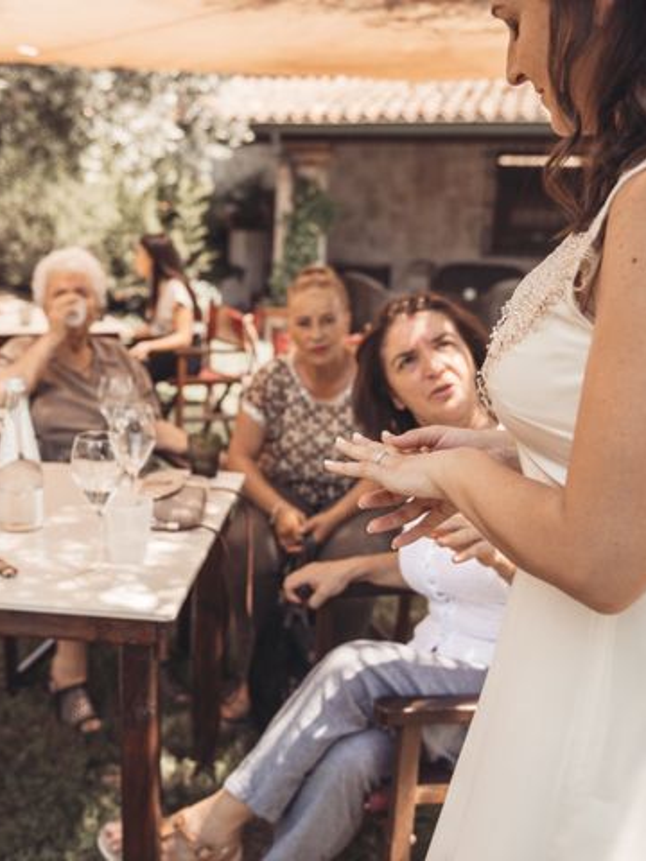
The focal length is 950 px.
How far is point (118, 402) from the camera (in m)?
3.514
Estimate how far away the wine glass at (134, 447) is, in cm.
239.1
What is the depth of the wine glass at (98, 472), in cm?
228.1
